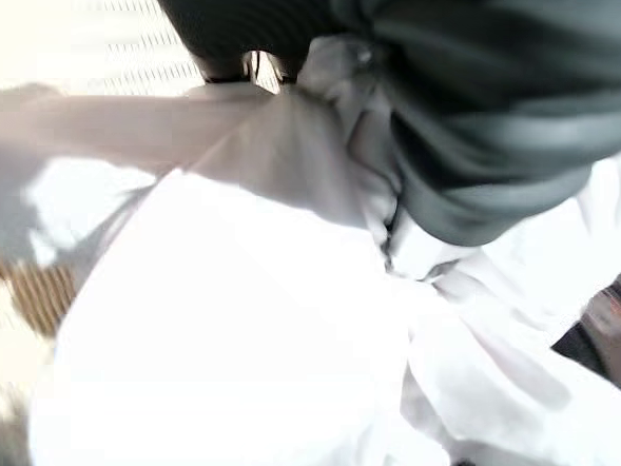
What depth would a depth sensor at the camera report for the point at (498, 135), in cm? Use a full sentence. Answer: From the viewpoint of this photo, the point at (498, 135) is 6.8 centimeters away.
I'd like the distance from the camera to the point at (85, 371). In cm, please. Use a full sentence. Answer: The depth at the point at (85, 371) is 11.6 centimeters.
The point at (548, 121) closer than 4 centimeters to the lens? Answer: no
